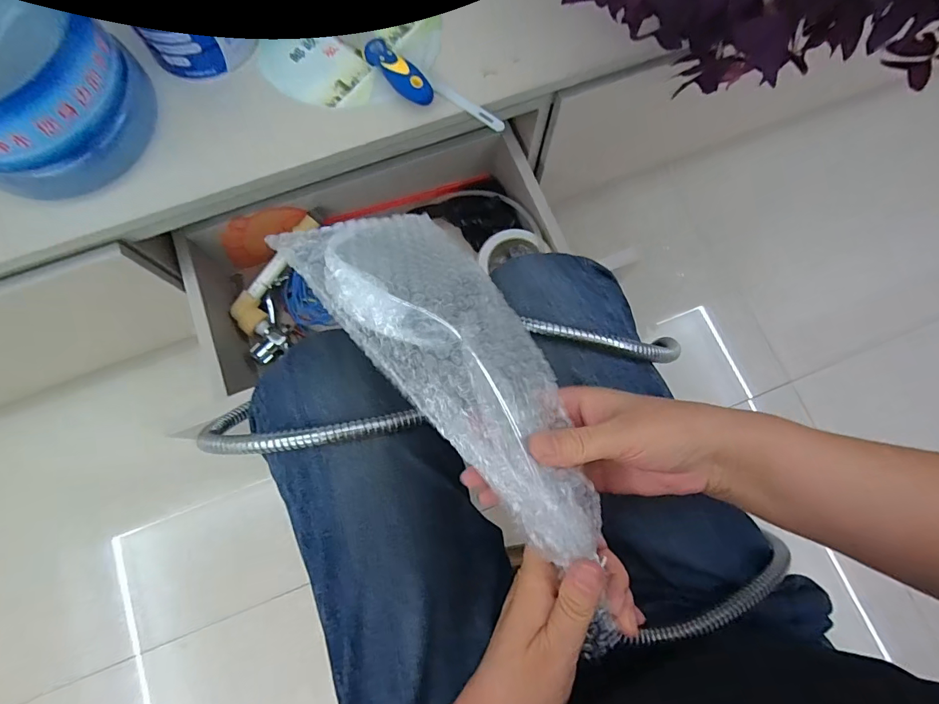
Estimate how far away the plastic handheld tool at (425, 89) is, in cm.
50.1
